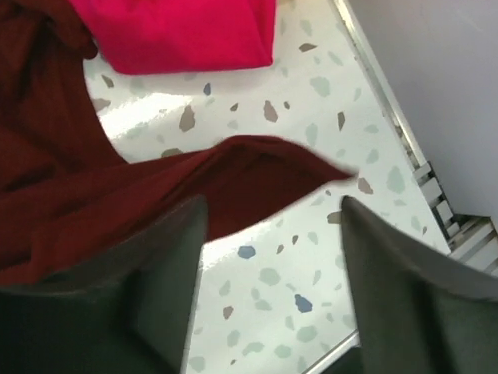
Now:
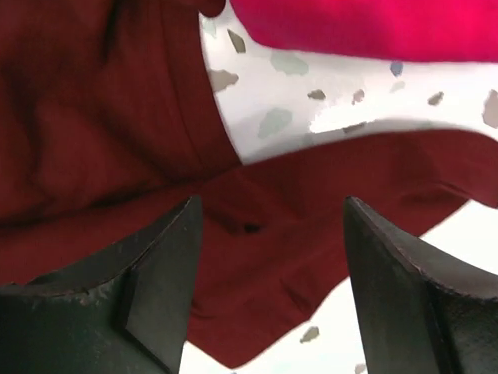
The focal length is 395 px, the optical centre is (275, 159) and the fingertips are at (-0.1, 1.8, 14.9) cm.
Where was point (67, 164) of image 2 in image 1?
out of view
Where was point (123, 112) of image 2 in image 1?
[35, 126]
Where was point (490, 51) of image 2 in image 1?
[236, 61]
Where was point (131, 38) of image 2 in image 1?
[39, 80]
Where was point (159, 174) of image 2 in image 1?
[62, 165]
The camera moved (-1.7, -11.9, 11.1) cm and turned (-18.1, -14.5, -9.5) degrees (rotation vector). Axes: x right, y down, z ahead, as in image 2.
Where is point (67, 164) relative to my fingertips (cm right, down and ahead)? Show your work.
In image 1: out of view, so can't triangulate
Depth by eye ~ 17.9 cm
Right of the camera = (x - centre x) * depth / focal length = (67 - 275) * 17.9 / 395 = -9.4 cm
Down from the camera = (y - centre y) * depth / focal length = (164 - 159) * 17.9 / 395 = 0.2 cm
Offset = (right, down, depth) - fingertips = (-9.4, 0.2, 17.9) - (-0.1, 1.8, 14.9) = (-9.3, -1.6, 3.0) cm
If I closed now, would that point be between the fingertips? no
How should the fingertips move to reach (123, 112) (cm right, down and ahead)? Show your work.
In image 1: (35, 126)
Lens distortion: small
Without the rotation = (35, 126) rotated by (18.1, 14.5, 9.5) degrees = (160, -28)
Parallax in y = -28 - 112 = -140 px
Pixels from centre = -28 - 159 = -187 px
Depth = (focal length * move down - pixels from centre * move ahead) / parallax = (395 * (-11.9) - (-187) * 11.1) / (-140) = (-4700.5 - (-2075.7)) / (-140) = -2624.8 / (-140) = 18.7 cm
Right of the camera = (x - centre x) * depth / focal length = (123 - 275) * 18.7 / 395 = -7.2 cm
Down from the camera = (y - centre y) * depth / focal length = (112 - 159) * 18.7 / 395 = -2.2 cm
Offset = (right, down, depth) - fingertips = (-7.2, -2.2, 18.7) - (-0.1, 1.8, 14.9) = (-7.1, -4.0, 3.8) cm
If I closed now, would that point be between the fingertips? no
